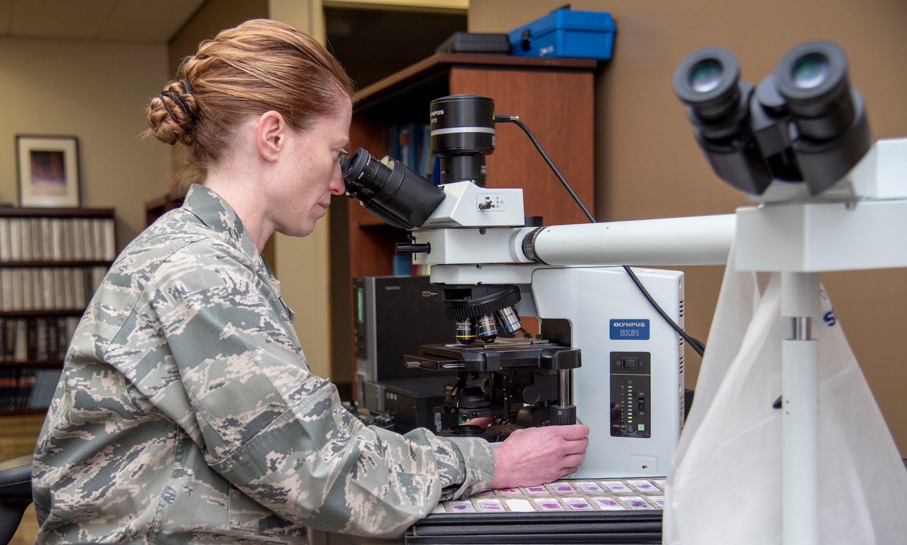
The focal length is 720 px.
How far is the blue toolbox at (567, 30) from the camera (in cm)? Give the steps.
Endpoints: (508, 32), (614, 37)
True size ≈ 26.9 cm
Apparent size = √((614 - 508)² + (37 - 32)²) = 106 px
Depth = focal length · true size / apparent size = 720 · 26.9 / 106 = 182.7 cm
